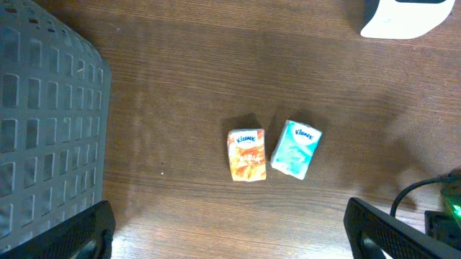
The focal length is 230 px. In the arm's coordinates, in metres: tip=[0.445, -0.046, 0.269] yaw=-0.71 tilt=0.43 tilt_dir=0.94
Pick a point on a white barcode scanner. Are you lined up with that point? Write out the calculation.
White barcode scanner: pixel (399, 19)
Where the gripper would land: (236, 148)
Error right in the picture ≈ 0.211 m
Error up in the picture ≈ 0.176 m
Picture right, in the arm's axes = (cos(yaw), sin(yaw)) = (cos(-0.71), sin(-0.71)) = (0.758, -0.652)
Picture up, in the arm's axes = (-sin(yaw), cos(yaw)) = (0.652, 0.758)
Move = error right × picture right + error up × picture up = 0.211 × (0.758, -0.652) + 0.176 × (0.652, 0.758) = (0.275, -0.004) m
New position = tip + move = (0.445, -0.046) + (0.275, -0.004) = (0.720, -0.050) m
Distance to move = √(0.275² + (-0.004)²) = 0.275 m
Lined up (within 0.02 m)? 0.275 ≥ 0.02, so no
